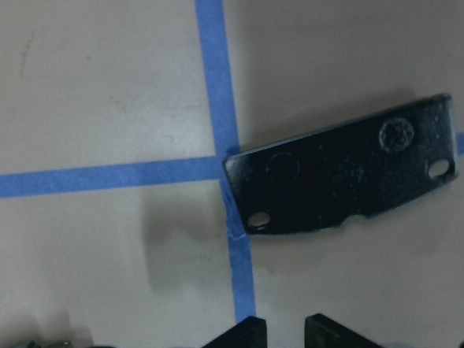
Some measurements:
[INFO] three-part TCP move to the flat black plate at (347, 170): 24 millimeters to the right, 67 millimeters up, 10 millimeters back
